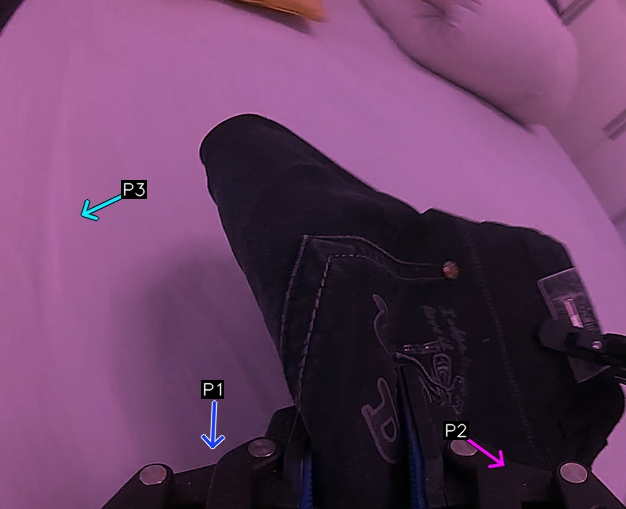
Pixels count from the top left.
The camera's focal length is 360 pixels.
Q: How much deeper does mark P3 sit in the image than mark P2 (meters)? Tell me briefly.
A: I'd say 0.106m.
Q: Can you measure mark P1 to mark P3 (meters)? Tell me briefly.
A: It's about 0.131m.
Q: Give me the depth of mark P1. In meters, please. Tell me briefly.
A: Roughly 0.128m.
